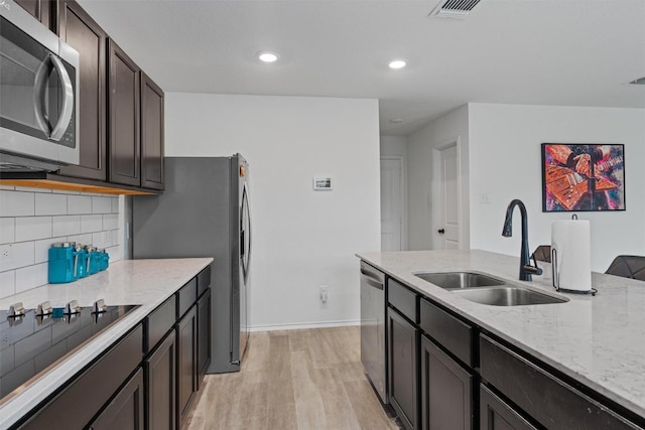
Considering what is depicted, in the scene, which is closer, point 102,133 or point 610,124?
point 102,133

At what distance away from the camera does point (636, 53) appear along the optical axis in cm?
287

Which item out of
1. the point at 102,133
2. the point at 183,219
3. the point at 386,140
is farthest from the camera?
the point at 386,140

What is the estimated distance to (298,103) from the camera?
3.85 meters

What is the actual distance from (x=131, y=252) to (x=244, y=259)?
0.84 meters

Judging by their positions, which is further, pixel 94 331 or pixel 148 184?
pixel 148 184

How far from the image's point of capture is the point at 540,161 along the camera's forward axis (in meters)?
4.29

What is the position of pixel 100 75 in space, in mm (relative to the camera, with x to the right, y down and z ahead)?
(-1078, -680, 1748)

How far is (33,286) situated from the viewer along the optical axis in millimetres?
1755

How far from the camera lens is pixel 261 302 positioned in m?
3.79

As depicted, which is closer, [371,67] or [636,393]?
[636,393]

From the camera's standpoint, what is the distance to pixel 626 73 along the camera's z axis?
10.8ft

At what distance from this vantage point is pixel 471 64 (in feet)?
9.96

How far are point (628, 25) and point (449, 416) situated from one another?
278 cm

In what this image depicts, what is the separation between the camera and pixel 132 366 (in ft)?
4.28

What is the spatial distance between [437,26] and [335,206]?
2.03m

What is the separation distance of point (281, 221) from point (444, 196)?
237cm

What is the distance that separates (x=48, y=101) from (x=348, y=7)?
1.68 m

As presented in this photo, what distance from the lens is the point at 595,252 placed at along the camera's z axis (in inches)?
174

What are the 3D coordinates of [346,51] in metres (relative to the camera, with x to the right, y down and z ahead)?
(0.18, -1.25, 2.75)

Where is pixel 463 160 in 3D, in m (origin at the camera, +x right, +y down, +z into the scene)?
(1.66, -0.64, 4.26)

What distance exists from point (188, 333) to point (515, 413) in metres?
1.72

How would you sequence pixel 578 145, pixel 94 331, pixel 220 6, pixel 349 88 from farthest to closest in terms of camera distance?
1. pixel 578 145
2. pixel 349 88
3. pixel 220 6
4. pixel 94 331
